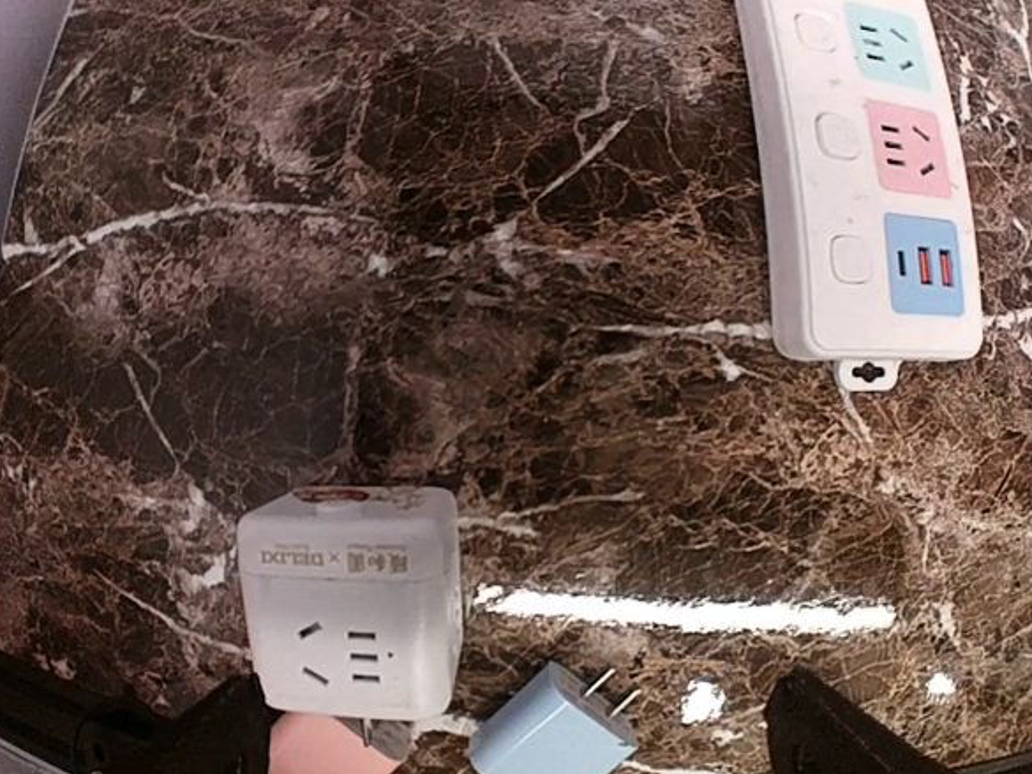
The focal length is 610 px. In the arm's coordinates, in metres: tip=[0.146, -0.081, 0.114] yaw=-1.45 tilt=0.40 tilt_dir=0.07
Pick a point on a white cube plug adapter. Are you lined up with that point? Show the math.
White cube plug adapter: at (346, 570)
Spot straight below the gripper: (516, 552)
Error right in the picture: about -0.043 m
Error up in the picture: about 0.011 m (measured parallel to the ground, though from here the point appears below the landing spot)
Picture right, in the arm's axes = (cos(yaw), sin(yaw)) = (cos(-1.45), sin(-1.45)) = (0.121, -0.993)
Picture up, in the arm's axes = (-sin(yaw), cos(yaw)) = (0.993, 0.121)
Move = error right * picture right + error up * picture up = -0.043 * (0.121, -0.993) + 0.011 * (0.993, 0.121) = (0.006, 0.044) m
Goal = tip + move = (0.146, -0.081) + (0.006, 0.044) = (0.152, -0.037) m
Length of the move = sqrt(0.006^2 + 0.044^2) = 0.044 m
Lined up (within 0.02 m)? 0.044 >= 0.02, so no
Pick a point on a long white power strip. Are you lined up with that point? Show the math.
Long white power strip: at (868, 208)
Spot straight below the gripper: (516, 552)
Error right in the picture: about 0.116 m
Error up in the picture: about 0.113 m
Picture right, in the arm's axes = (cos(yaw), sin(yaw)) = (cos(-1.45), sin(-1.45)) = (0.121, -0.993)
Picture up, in the arm's axes = (-sin(yaw), cos(yaw)) = (0.993, 0.121)
Move = error right * picture right + error up * picture up = 0.116 * (0.121, -0.993) + 0.113 * (0.993, 0.121) = (0.126, -0.102) m
Goal = tip + move = (0.146, -0.081) + (0.126, -0.102) = (0.272, -0.183) m
Length of the move = sqrt(0.126^2 + (-0.102)^2) = 0.162 m
Lined up (within 0.02 m)? 0.162 >= 0.02, so no
